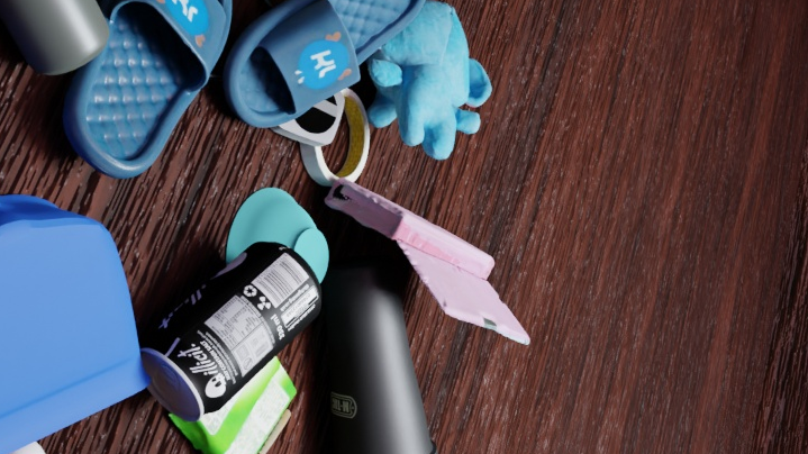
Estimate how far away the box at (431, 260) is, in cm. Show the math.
Edge pixels: (334, 181), (528, 343)
Actual size ~ 24.8 cm
Size in the image = sqrt((528 - 334)**2 + (343 - 181)**2) = 253 px
Focal length ~ 1030 px
Depth = focal length * actual size / size in the image = 1030 * 24.8 / 253 = 101.0 cm
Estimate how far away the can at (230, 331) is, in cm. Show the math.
Edge pixels: (154, 397), (301, 257)
Actual size ~ 16.0 cm
Size in the image = sqrt((301 - 154)**2 + (397 - 257)**2) = 203 px
Depth = focal length * actual size / size in the image = 1030 * 16.0 / 203 = 81.2 cm
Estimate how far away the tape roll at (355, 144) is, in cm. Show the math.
Edge pixels: (364, 109), (310, 177)
Actual size ~ 8.3 cm
Size in the image = sqrt((364 - 310)**2 + (177 - 109)**2) = 87 px
Depth = focal length * actual size / size in the image = 1030 * 8.3 / 87 = 98.3 cm
